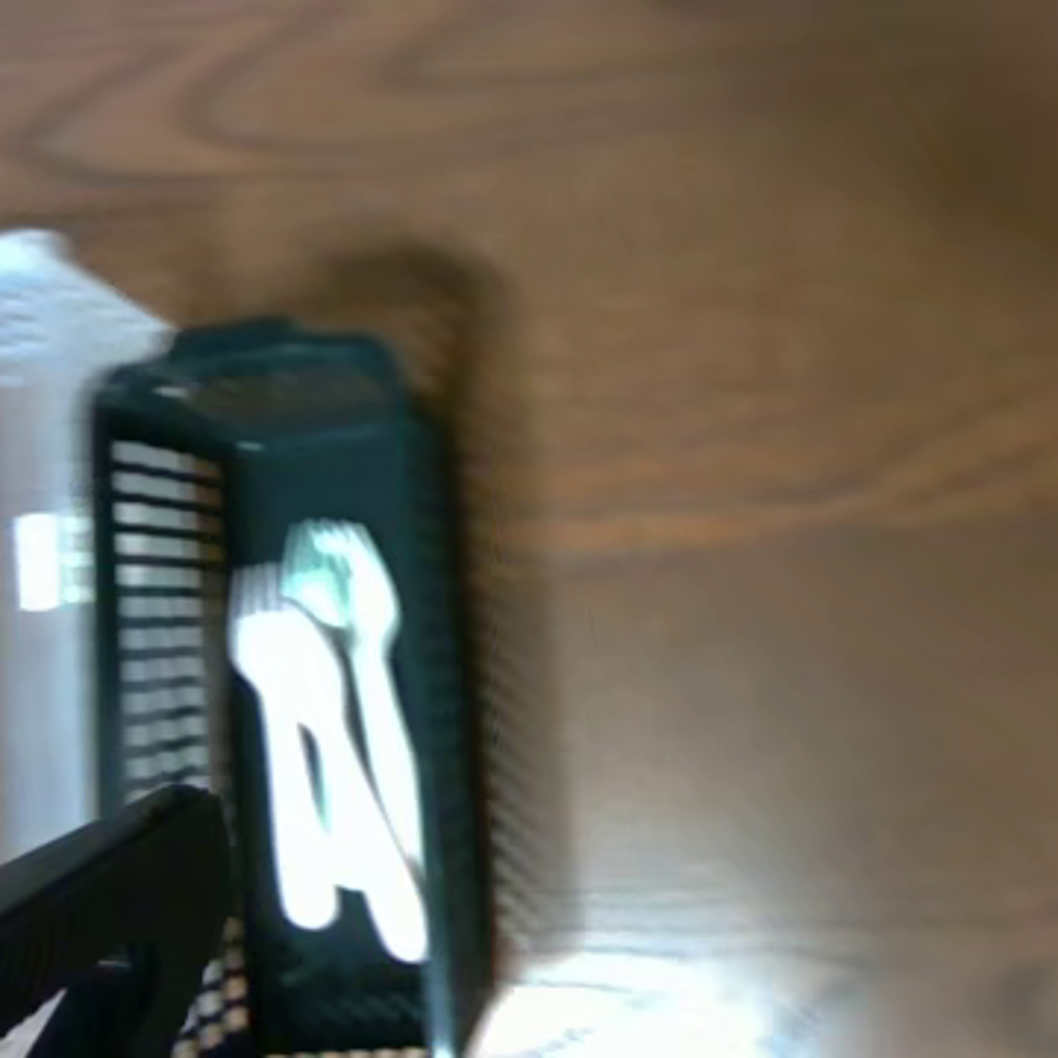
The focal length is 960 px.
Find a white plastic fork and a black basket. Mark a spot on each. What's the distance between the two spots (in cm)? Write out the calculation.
White plastic fork: at (336, 847), depth ≈ 40.4 cm
Black basket: at (263, 430), depth ≈ 42.2 cm
Difference across the image ≈ 18.3 cm
Depth difference = 42.2 − 40.4 = 1.8 cm
Straight-line distance = √(difference across the image² + depth difference²) = √(18.3² + 1.8²) = 18.4 cm
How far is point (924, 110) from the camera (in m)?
0.415
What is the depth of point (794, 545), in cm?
40.4
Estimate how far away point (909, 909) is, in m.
0.384
